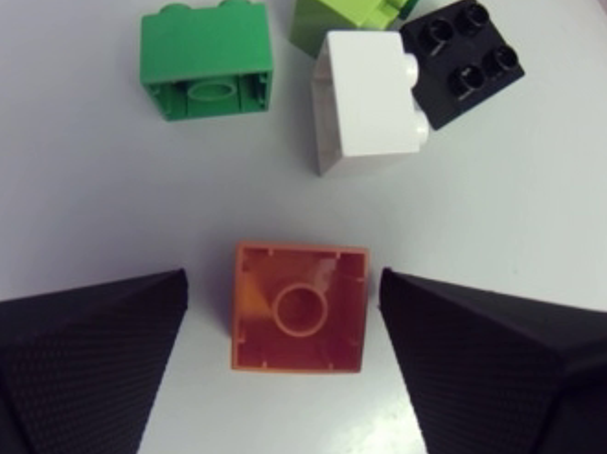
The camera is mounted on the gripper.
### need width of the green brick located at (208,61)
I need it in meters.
It measures about 0.031 m.

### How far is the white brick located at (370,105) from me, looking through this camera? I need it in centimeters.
It's about 9.5 cm away.

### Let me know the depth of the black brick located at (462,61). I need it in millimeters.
Around 116 mm.

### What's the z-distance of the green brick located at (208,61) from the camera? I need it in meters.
Close to 0.094 m.

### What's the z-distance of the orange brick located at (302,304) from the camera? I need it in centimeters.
Estimated at 10.0 cm.

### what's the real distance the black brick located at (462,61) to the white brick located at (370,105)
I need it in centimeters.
The distance is about 4.4 cm.

